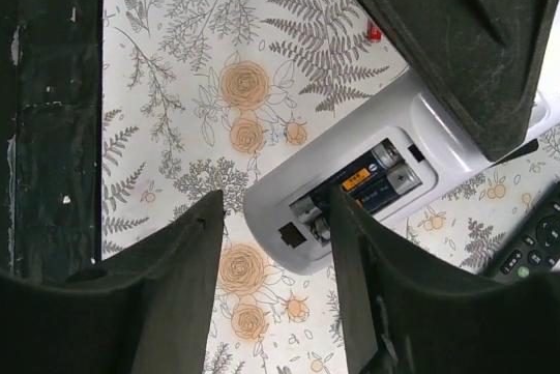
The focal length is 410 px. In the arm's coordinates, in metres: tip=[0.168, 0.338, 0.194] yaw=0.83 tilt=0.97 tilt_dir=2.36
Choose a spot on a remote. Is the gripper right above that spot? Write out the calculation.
Remote: pixel (546, 233)
Spot straight below the gripper: (276, 199)
Gap right in the image ≈ 0.222 m
Gap up in the image ≈ -0.032 m
Image right, in the arm's axes = (cos(yaw), sin(yaw)) = (cos(0.83), sin(0.83)) = (0.675, 0.738)
Image up, in the arm's axes = (-sin(yaw), cos(yaw)) = (-0.738, 0.675)
Move = gap right * image right + gap up * image up = 0.222 * (0.675, 0.738) + (-0.032) * (-0.738, 0.675) = (0.173, 0.142) m
Target = tip + move = (0.168, 0.338) + (0.173, 0.142) = (0.341, 0.480) m
Length of the move = sqrt(0.173^2 + 0.142^2) = 0.224 m
Lined up (within 0.02 m)? 0.224 >= 0.02, so no
